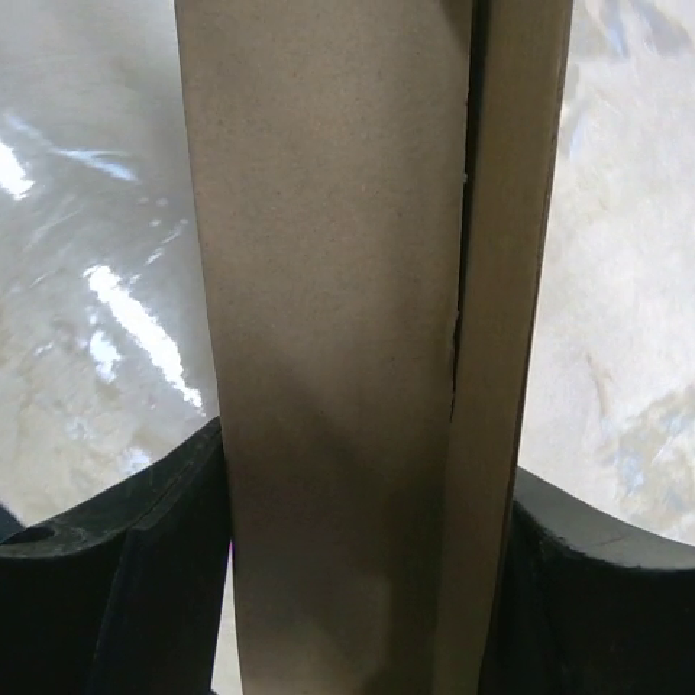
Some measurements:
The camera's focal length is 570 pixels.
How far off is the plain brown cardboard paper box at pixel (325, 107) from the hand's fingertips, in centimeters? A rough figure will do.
8 centimeters away.
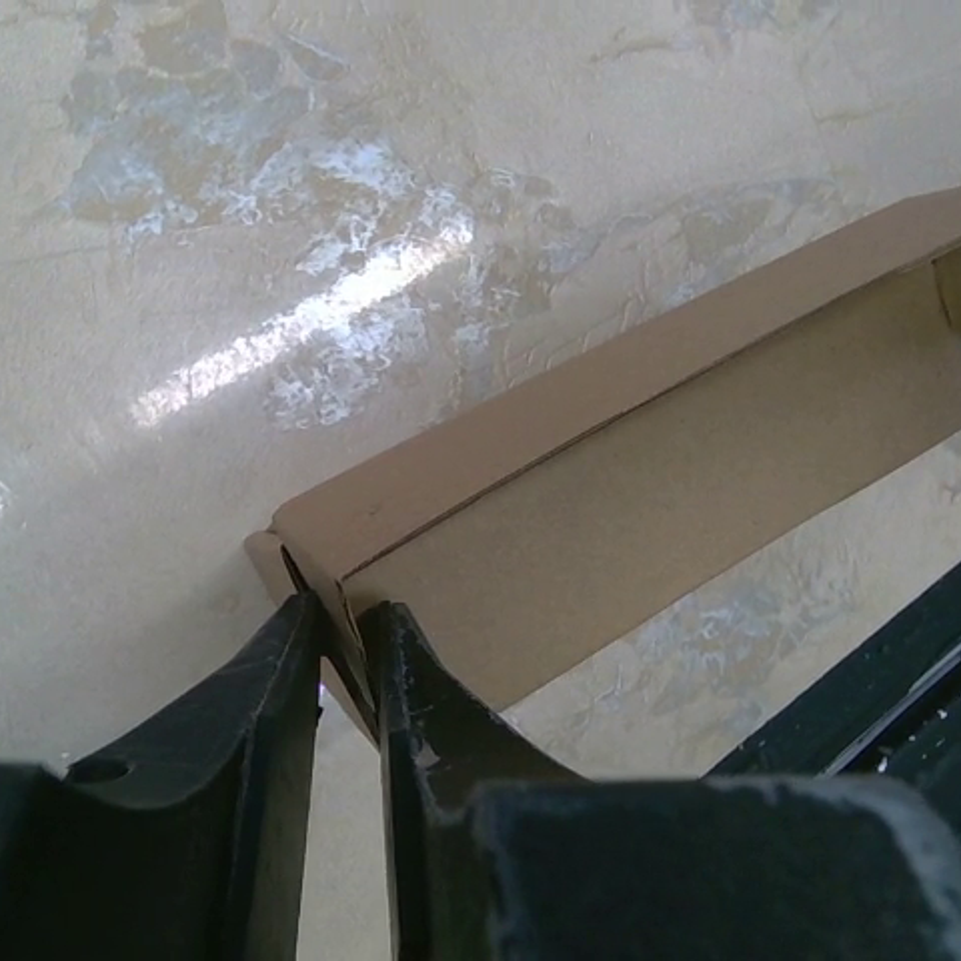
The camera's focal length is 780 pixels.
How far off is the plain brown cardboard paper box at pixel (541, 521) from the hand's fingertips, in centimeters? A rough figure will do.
5 centimeters away.
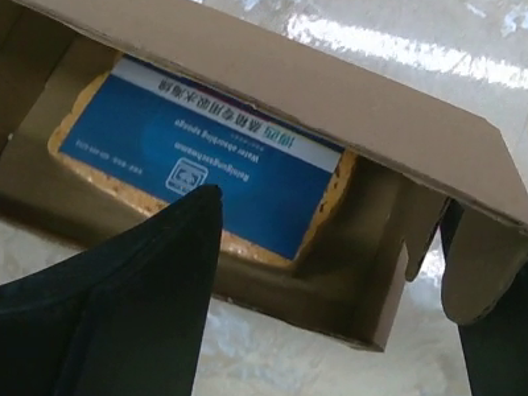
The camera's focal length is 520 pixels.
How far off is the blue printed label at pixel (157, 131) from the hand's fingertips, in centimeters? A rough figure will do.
9 centimeters away.
